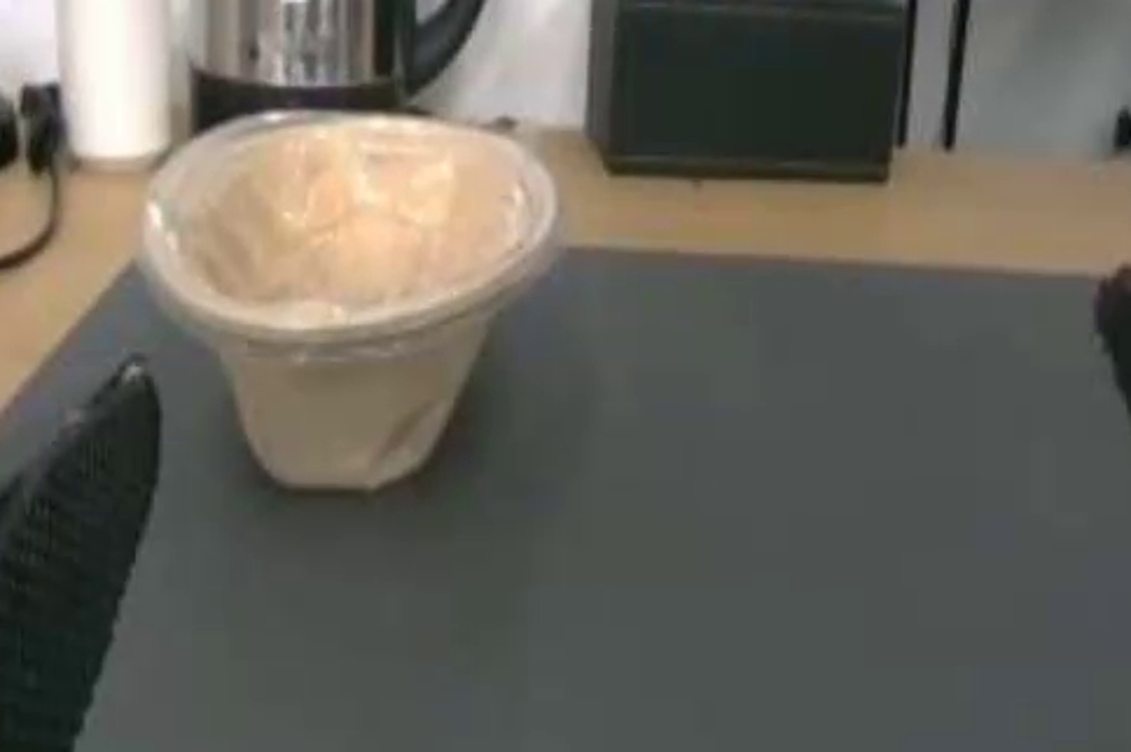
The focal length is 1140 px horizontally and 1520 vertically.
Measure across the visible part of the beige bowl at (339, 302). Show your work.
True size ≈ 10.2 cm
Opposite edges: (162, 302), (505, 302)
Apparent size = 505 − 162 = 343 px
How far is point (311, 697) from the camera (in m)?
0.278
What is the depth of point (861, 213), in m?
0.712
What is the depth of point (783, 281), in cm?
59.0
